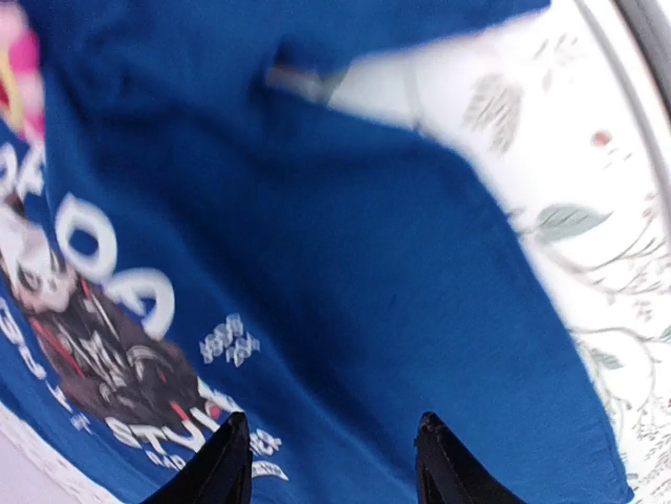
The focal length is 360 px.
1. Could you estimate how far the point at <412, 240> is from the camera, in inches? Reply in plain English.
The distance from the camera to the point at <412, 240> is 4.7 inches.
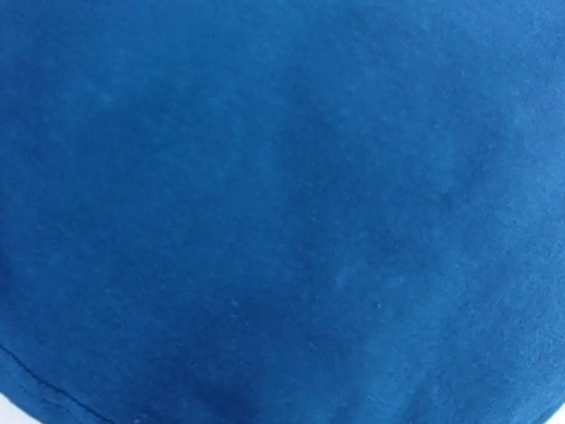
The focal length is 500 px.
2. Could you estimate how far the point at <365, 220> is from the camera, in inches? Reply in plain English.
The distance from the camera to the point at <365, 220> is 4.0 inches.
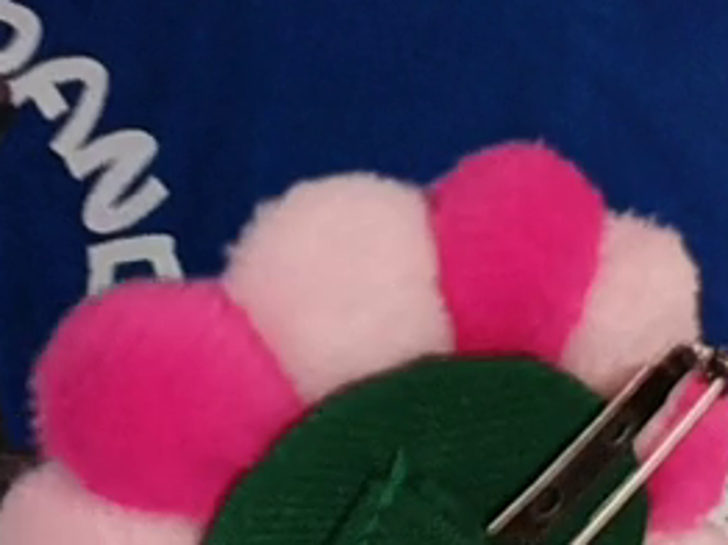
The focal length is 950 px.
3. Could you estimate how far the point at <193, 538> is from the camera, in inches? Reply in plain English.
The distance from the camera to the point at <193, 538> is 2.6 inches.
